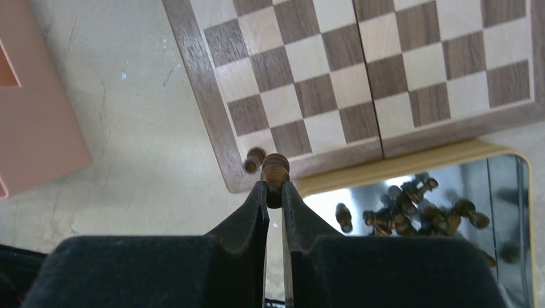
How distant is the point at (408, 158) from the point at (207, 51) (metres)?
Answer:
Around 0.19 m.
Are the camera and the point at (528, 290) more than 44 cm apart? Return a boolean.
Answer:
False
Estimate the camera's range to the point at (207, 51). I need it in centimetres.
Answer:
Around 23 cm.
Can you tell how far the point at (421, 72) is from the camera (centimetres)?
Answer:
Around 22 cm.
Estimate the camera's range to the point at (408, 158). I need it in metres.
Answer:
Around 0.23 m.
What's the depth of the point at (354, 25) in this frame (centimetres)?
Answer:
Around 21 cm.
